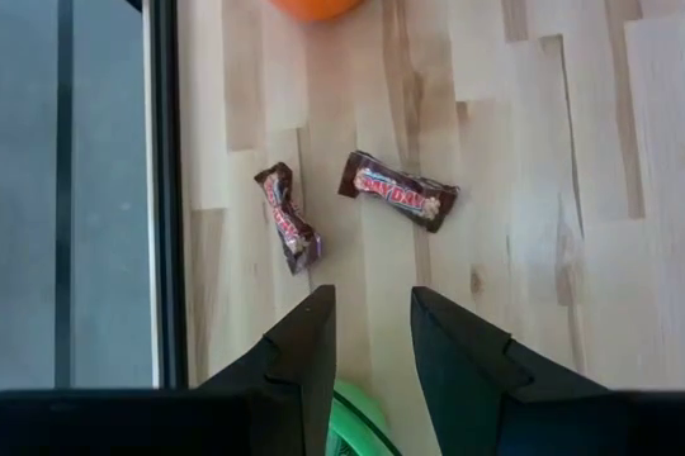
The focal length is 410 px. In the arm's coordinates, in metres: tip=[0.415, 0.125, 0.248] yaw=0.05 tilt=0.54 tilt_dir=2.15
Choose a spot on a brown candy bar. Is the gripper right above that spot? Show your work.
Brown candy bar: at (419, 196)
Going straight down, the gripper lands at: (437, 286)
Gap right in the picture ≈ -0.010 m
Gap up in the picture ≈ 0.073 m
Picture right, in the arm's axes = (cos(yaw), sin(yaw)) = (cos(0.05), sin(0.05)) = (0.999, 0.050)
Picture up, in the arm's axes = (-sin(yaw), cos(yaw)) = (-0.050, 0.999)
Move = gap right × picture right + gap up × picture up = -0.010 × (0.999, 0.050) + 0.073 × (-0.050, 0.999) = (-0.014, 0.072) m
Goal = tip + move = (0.415, 0.125) + (-0.014, 0.072) = (0.401, 0.197) m
Distance to move = √((-0.014)² + 0.072²) = 0.073 m
Lined up (within 0.02 m)? 0.073 ≥ 0.02, so no
